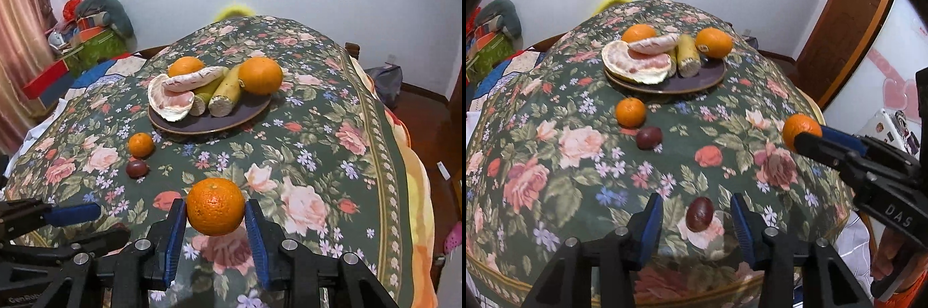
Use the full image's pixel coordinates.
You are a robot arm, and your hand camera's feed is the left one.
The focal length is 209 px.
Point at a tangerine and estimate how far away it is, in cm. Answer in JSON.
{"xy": [215, 207], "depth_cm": 11.3}
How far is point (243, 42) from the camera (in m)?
0.518
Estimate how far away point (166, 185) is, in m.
0.218
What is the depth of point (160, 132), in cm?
29.7
